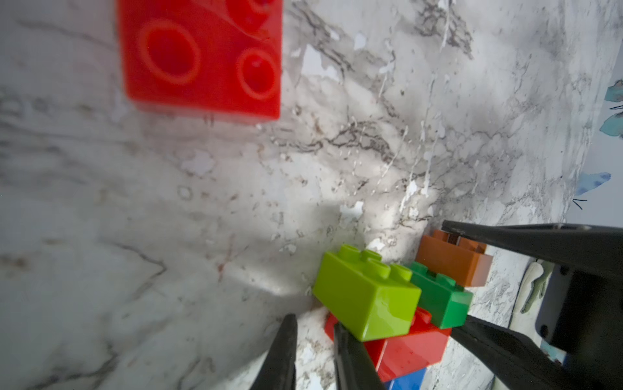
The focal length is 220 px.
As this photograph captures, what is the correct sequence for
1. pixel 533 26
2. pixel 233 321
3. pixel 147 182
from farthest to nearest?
pixel 533 26, pixel 233 321, pixel 147 182

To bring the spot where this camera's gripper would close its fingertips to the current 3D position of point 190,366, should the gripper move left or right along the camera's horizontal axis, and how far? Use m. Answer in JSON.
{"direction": "left", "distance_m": 0.044}

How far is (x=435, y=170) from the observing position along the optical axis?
14.0 centimetres

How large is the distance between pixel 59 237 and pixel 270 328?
0.236 ft

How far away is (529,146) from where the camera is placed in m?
0.234

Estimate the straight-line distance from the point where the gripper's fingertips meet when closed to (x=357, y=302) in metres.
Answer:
0.028

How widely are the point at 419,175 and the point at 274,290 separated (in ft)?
0.332

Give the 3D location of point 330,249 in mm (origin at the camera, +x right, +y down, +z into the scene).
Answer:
(7, 22, 103)

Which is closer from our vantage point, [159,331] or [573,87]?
[159,331]

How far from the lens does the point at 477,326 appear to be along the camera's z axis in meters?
0.133

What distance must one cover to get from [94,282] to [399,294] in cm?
9.4

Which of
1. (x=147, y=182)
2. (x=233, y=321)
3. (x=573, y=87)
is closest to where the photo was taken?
(x=147, y=182)

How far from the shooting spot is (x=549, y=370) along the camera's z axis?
0.387 ft

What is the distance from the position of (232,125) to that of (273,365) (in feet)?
0.230

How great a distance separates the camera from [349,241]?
10.9 cm

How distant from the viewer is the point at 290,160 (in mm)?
83

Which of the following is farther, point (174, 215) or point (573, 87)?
point (573, 87)

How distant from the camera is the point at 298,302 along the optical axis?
9.8 cm

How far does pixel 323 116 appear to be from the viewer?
0.288ft

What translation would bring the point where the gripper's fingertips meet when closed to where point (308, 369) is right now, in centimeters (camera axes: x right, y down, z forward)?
(-0.3, 2.9, 1.4)

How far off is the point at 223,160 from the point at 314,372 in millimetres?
107

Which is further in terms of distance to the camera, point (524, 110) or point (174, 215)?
point (524, 110)

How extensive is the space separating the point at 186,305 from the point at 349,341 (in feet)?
0.183

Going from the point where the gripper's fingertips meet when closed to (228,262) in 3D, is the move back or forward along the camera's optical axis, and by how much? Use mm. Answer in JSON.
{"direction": "back", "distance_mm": 18}

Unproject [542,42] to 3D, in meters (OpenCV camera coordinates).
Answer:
(0.208, -0.134, 0.199)

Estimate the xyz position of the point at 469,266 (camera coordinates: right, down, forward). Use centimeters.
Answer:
(8.2, 3.3, 11.5)

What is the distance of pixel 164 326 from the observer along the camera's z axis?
0.070 metres
